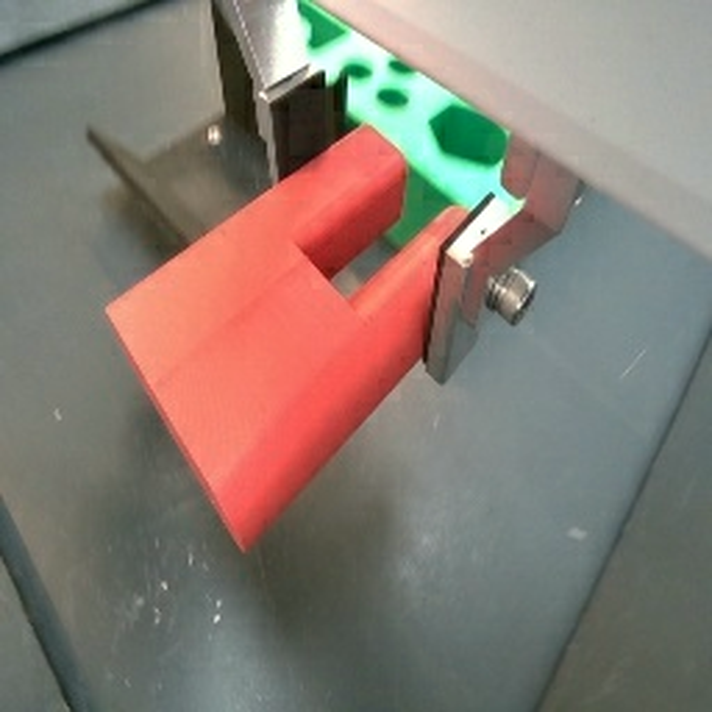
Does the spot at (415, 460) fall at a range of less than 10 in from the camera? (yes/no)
yes
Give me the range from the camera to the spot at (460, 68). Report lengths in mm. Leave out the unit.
76
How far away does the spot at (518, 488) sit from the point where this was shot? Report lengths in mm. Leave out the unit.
210
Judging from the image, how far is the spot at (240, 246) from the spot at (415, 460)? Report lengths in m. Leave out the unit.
0.125
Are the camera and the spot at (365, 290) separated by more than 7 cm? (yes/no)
yes
